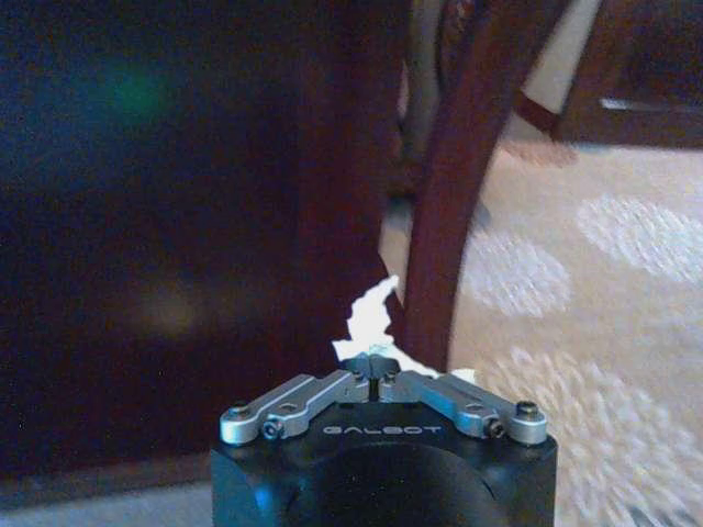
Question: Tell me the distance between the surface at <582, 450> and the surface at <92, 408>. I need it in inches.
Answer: 29 in

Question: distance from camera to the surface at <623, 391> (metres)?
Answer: 0.76 m

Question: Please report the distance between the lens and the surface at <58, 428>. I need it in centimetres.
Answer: 57 cm

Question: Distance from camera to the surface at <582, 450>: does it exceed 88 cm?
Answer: nope

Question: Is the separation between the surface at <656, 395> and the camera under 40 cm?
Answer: nope

